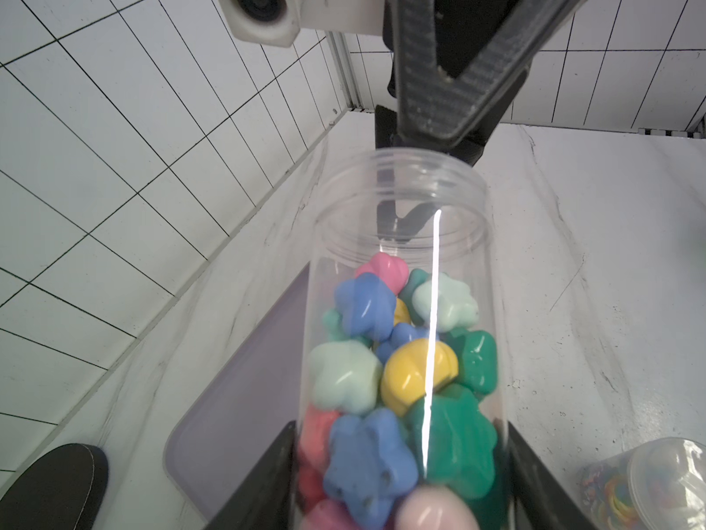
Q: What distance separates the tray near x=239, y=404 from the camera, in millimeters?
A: From the lens, the tray near x=239, y=404 is about 368 mm away.
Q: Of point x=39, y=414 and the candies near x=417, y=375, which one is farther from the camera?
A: In this photo, of the candies near x=417, y=375 and point x=39, y=414, the more distant one is point x=39, y=414.
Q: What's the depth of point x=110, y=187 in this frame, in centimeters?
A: The estimated depth of point x=110, y=187 from the camera is 44.7 cm.
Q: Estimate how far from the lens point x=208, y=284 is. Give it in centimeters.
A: Point x=208, y=284 appears at a camera distance of 50.9 cm.
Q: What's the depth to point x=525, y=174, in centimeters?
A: The distance from the camera to point x=525, y=174 is 45.2 cm.
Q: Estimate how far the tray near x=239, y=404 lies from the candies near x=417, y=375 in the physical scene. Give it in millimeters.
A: The Euclidean distance from the candies near x=417, y=375 to the tray near x=239, y=404 measures 361 mm.
